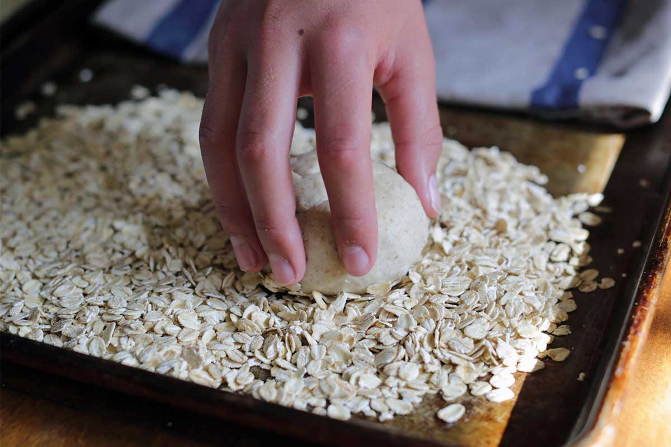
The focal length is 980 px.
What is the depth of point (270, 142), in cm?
31.6
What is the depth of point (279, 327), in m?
0.348
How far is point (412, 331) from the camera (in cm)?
34.4
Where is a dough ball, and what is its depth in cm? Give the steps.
Pixel: (390, 228)
Endpoints: (296, 217), (425, 243)
Span in pixels = sqrt((425 - 296)**2 + (243 - 217)**2) = 132 px
Physical span ~ 4.8 cm
Depth = focal length * physical span / span in pixels = 980 * 4.8 / 132 = 35.6 cm
